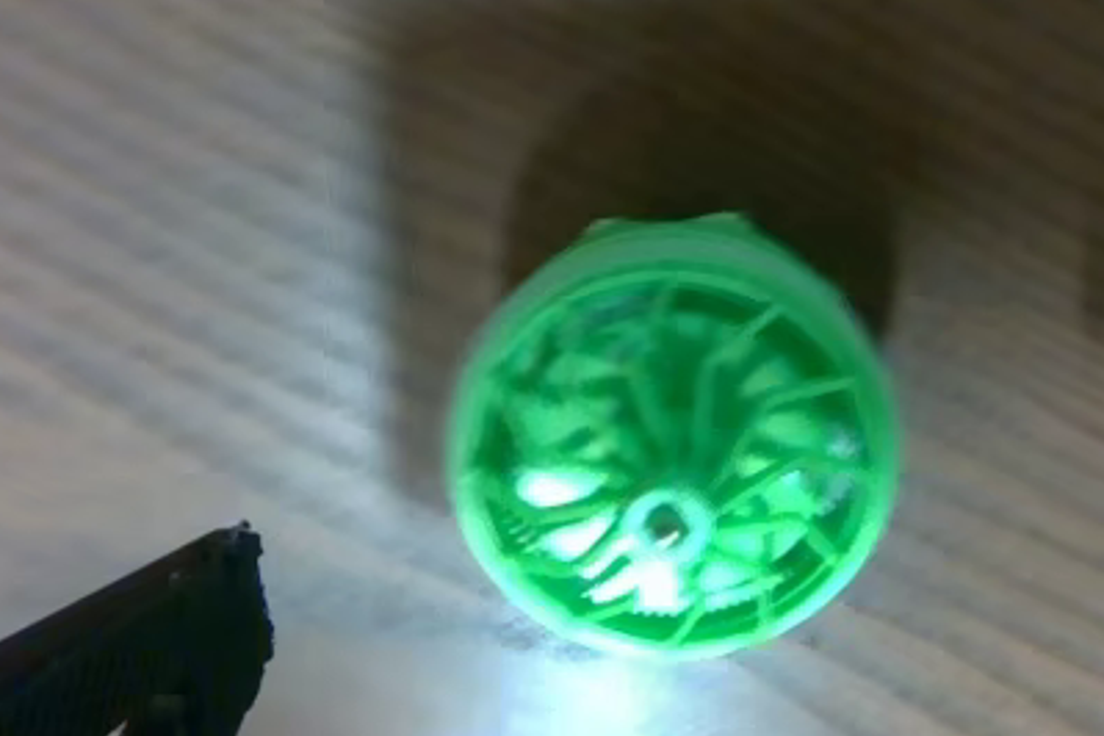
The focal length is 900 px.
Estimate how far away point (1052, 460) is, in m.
0.127
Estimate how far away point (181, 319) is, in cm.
12.4
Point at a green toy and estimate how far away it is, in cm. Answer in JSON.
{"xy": [673, 424], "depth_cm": 9.6}
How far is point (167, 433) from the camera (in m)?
0.128
